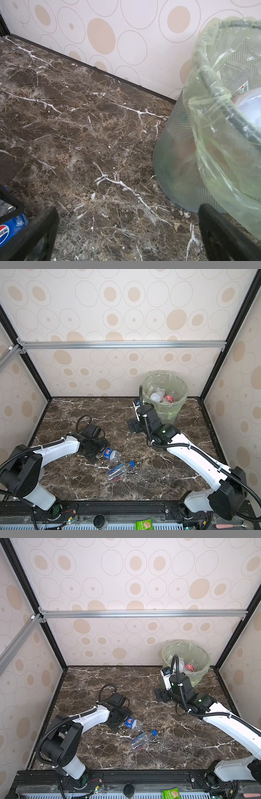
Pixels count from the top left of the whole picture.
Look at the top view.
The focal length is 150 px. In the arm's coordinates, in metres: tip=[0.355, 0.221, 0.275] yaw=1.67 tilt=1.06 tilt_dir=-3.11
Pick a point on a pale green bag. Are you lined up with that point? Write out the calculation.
Pale green bag: pixel (258, 180)
Going straight down, the gripper lands at: (112, 227)
Error right in the picture ≈ 0.109 m
Error up in the picture ≈ 0.021 m
Picture right, in the arm's axes = (cos(yaw), sin(yaw)) = (cos(1.67), sin(1.67)) = (-0.099, 0.995)
Picture up, in the arm's axes = (-sin(yaw), cos(yaw)) = (-0.995, -0.099)
Move = error right × picture right + error up × picture up = 0.109 × (-0.099, 0.995) + 0.021 × (-0.995, -0.099) = (-0.032, 0.106) m
Target = tip + move = (0.355, 0.221) + (-0.032, 0.106) = (0.323, 0.327) m
Length of the move = √((-0.032)² + 0.106²) = 0.111 m
Lined up (within 0.02 m)? 0.111 ≥ 0.02, so no
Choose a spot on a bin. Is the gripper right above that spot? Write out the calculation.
Bin: pixel (172, 172)
Going straight down, the gripper lands at: (112, 227)
Error right in the picture ≈ 0.112 m
Error up in the picture ≈ 0.081 m
Picture right, in the arm's axes = (cos(yaw), sin(yaw)) = (cos(1.67), sin(1.67)) = (-0.099, 0.995)
Picture up, in the arm's axes = (-sin(yaw), cos(yaw)) = (-0.995, -0.099)
Move = error right × picture right + error up × picture up = 0.112 × (-0.099, 0.995) + 0.081 × (-0.995, -0.099) = (-0.092, 0.103) m
Target = tip + move = (0.355, 0.221) + (-0.092, 0.103) = (0.263, 0.324) m
Length of the move = √((-0.092)² + 0.103²) = 0.138 m
Lined up (within 0.02 m)? 0.138 ≥ 0.02, so no
